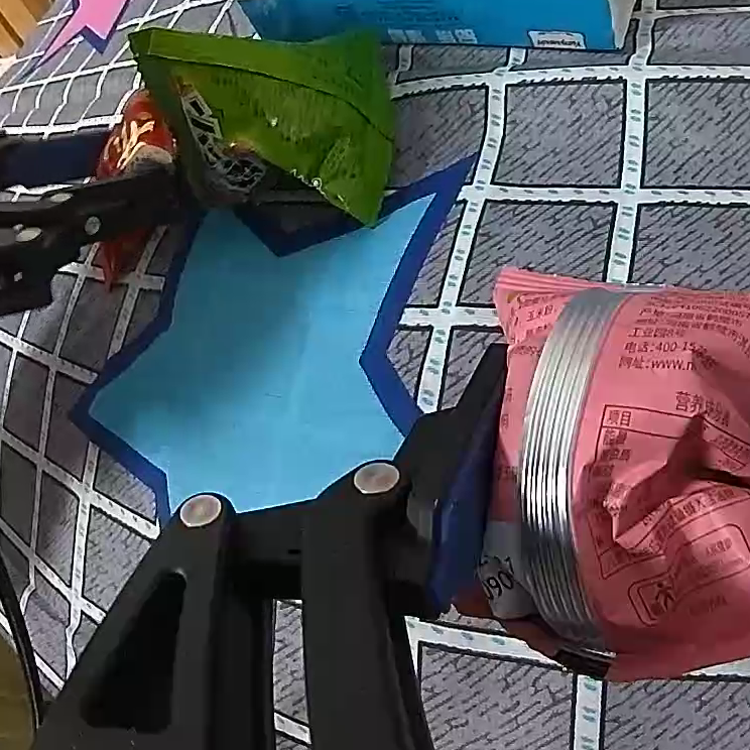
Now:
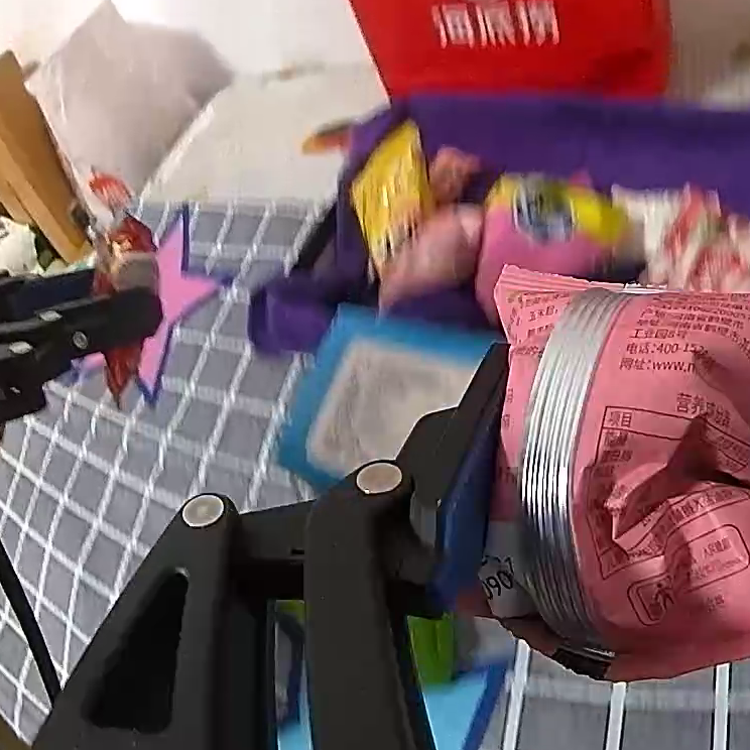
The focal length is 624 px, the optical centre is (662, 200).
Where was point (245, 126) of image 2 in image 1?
out of view
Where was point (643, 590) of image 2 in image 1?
moved
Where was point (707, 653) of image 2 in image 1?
on the gripper
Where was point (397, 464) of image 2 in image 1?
on the gripper
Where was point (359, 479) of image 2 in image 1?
on the gripper
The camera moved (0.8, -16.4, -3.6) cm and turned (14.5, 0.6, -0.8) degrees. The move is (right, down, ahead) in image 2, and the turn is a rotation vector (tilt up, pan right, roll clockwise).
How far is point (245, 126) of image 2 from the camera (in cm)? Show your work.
Match in image 1: out of view, so can't triangulate
Estimated depth ~ 50.8 cm
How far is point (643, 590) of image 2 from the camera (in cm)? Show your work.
Match in image 1: it moved, so can't triangulate
Estimated depth ~ 8.1 cm
